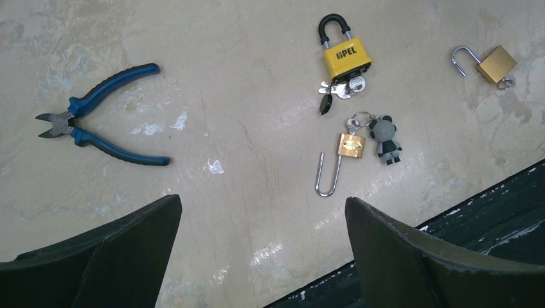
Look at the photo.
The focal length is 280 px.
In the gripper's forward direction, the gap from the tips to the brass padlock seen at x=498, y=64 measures 222 millimetres.
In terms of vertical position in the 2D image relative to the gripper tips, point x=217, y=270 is further down.
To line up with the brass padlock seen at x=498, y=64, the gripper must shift right.
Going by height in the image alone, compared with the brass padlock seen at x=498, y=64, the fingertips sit lower.
